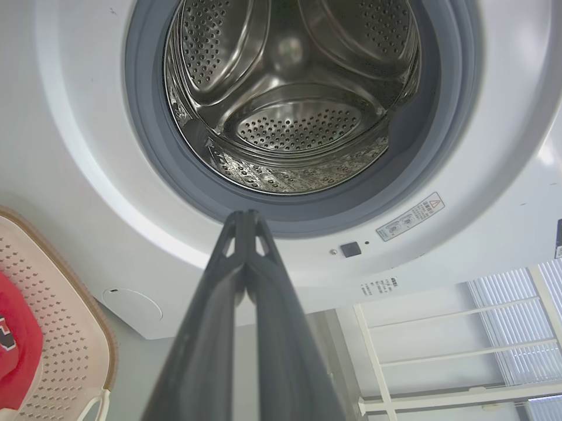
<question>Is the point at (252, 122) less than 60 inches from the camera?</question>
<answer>yep</answer>
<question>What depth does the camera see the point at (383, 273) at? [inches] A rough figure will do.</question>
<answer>Around 16 inches.</answer>
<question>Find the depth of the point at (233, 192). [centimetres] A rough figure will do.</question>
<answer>Roughly 41 centimetres.</answer>
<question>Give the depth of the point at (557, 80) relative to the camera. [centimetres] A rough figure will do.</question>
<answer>Roughly 25 centimetres from the viewpoint.</answer>
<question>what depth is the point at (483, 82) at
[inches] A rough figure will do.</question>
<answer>Somewhere near 11 inches.</answer>
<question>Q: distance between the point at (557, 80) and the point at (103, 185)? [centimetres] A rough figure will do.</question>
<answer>48 centimetres or so.</answer>
